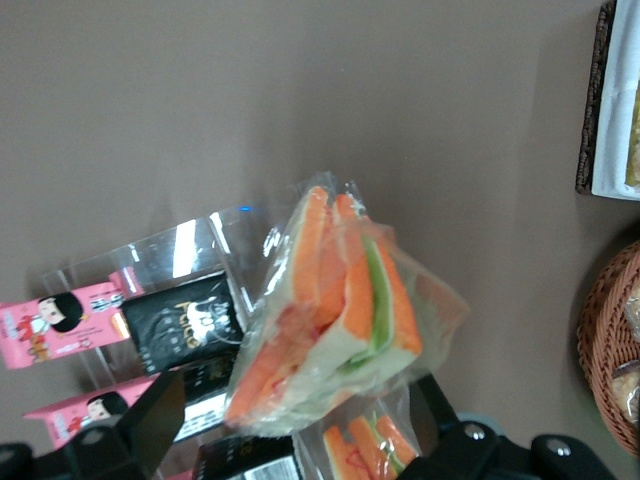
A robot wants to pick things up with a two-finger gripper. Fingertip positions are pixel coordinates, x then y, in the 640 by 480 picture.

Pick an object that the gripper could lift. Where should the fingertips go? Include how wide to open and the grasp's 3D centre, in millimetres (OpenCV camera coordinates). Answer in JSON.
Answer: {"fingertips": [[421, 309], [436, 265]], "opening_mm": 49, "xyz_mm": [110, 50, 405]}

